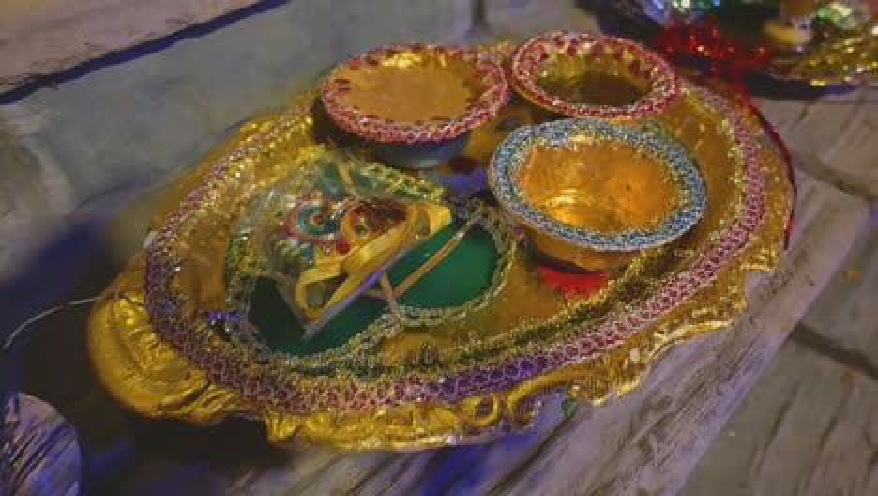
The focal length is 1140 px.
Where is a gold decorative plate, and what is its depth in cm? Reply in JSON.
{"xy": [454, 354], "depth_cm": 52.2}
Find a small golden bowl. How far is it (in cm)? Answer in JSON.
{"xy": [595, 190], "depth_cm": 60.1}
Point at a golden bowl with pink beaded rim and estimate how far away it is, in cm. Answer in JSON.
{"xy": [415, 93], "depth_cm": 61.3}
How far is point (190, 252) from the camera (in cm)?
55.0
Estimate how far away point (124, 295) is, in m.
0.52
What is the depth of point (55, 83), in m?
0.56
